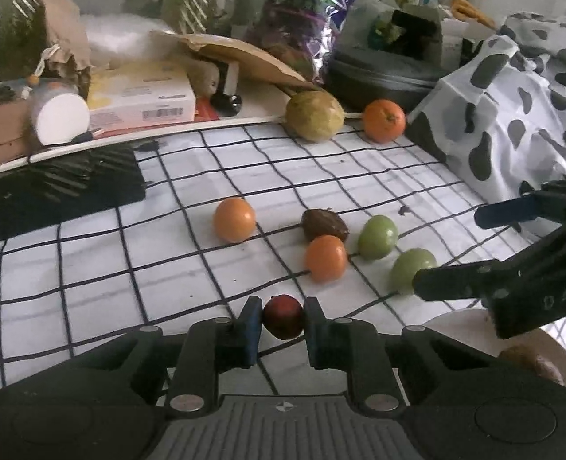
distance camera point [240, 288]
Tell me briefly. Approximately 7.6 inches.
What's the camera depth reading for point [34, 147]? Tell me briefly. Maybe 8.7 inches.
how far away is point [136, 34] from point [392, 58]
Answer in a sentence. I'd say 13.7 inches.
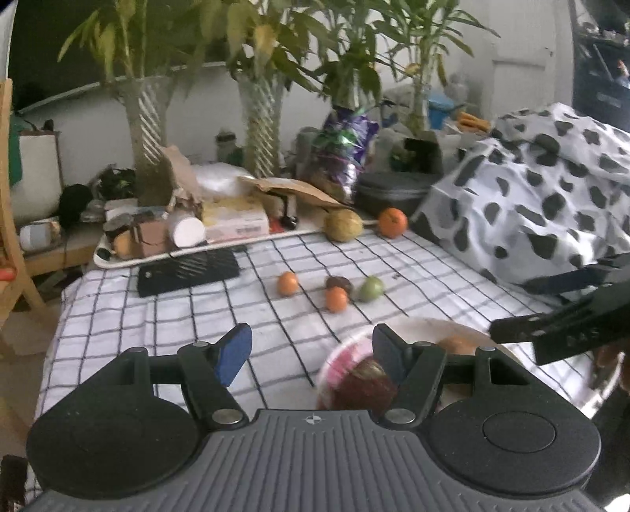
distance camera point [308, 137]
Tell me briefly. Approximately 33.7 inches.
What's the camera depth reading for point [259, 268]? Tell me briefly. Maybe 16.0 inches.
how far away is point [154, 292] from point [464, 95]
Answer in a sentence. I'd say 58.2 inches.
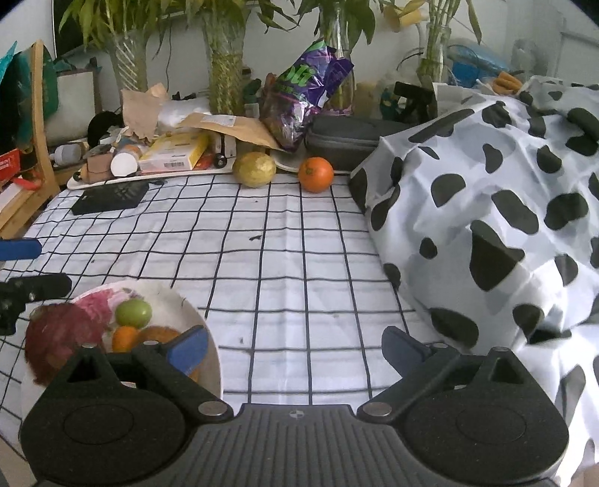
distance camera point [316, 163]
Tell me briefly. Approximately 14.7 inches.
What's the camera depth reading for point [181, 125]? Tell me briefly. Maybe 14.9 inches.
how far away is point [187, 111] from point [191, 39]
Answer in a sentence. I'd say 24.1 inches.
